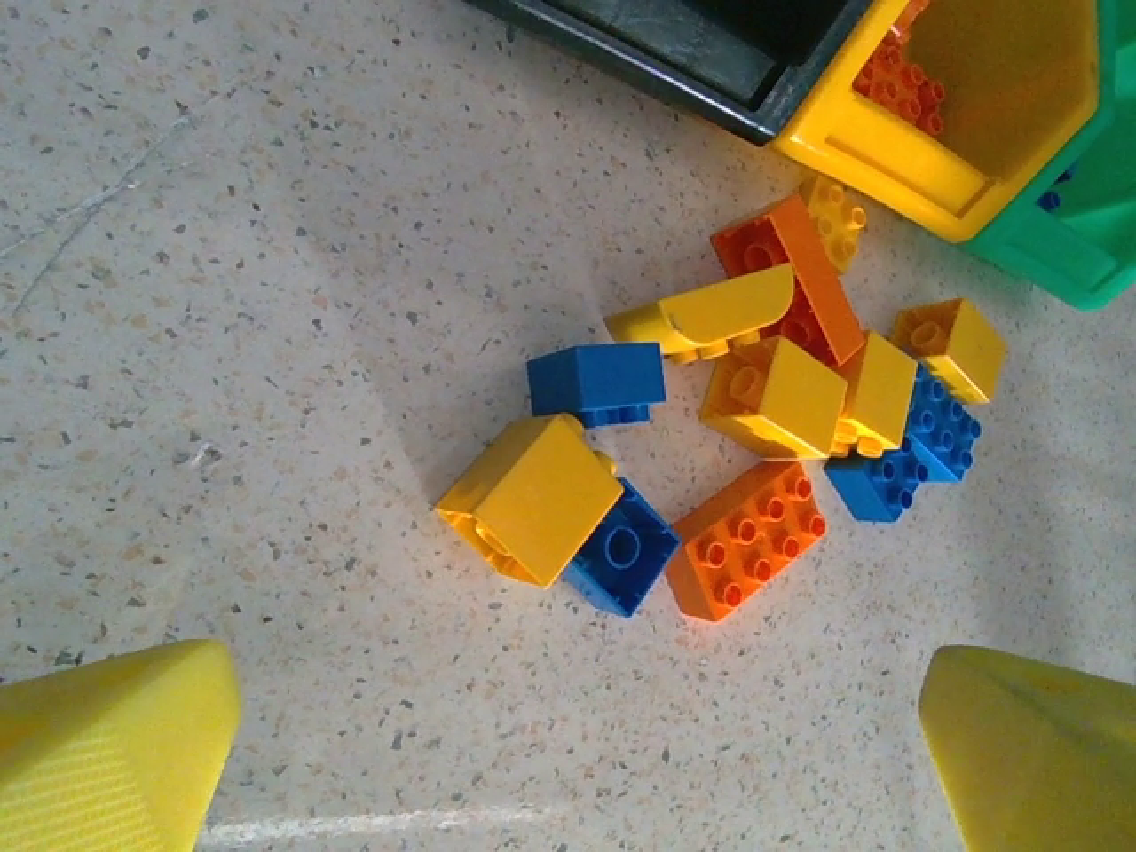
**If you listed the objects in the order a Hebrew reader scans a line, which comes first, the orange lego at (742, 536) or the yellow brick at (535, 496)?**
the orange lego

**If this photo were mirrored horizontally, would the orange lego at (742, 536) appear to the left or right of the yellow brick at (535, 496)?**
left

